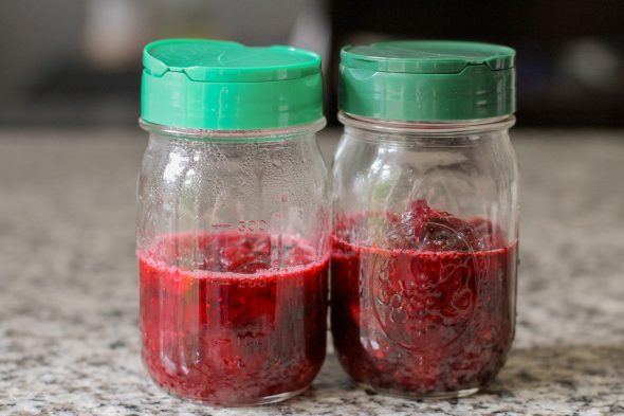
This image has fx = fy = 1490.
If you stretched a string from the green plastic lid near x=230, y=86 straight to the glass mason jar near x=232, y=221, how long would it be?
0.064 metres
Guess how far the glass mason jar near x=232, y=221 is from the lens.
0.621 metres
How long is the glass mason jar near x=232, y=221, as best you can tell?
0.149 metres
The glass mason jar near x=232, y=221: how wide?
0.079 metres
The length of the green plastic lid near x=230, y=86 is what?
0.071 metres
